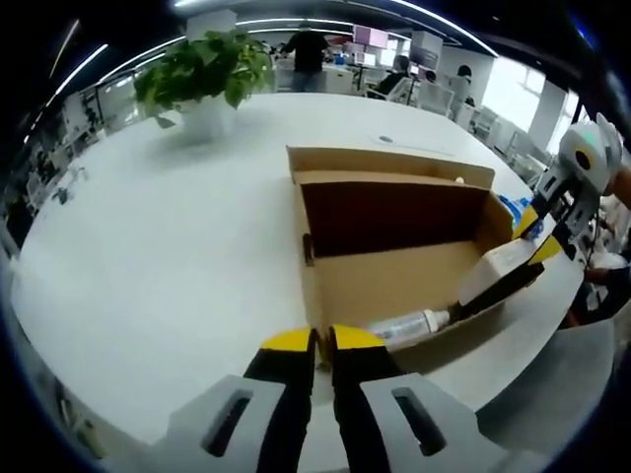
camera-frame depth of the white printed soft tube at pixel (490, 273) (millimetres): 135
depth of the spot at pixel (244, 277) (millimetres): 218
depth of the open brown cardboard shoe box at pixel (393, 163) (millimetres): 359
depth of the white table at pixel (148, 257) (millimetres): 215
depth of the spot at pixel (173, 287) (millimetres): 196
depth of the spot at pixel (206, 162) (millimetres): 373
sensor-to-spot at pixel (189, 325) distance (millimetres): 171
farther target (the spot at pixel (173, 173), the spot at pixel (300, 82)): spot at pixel (300, 82)
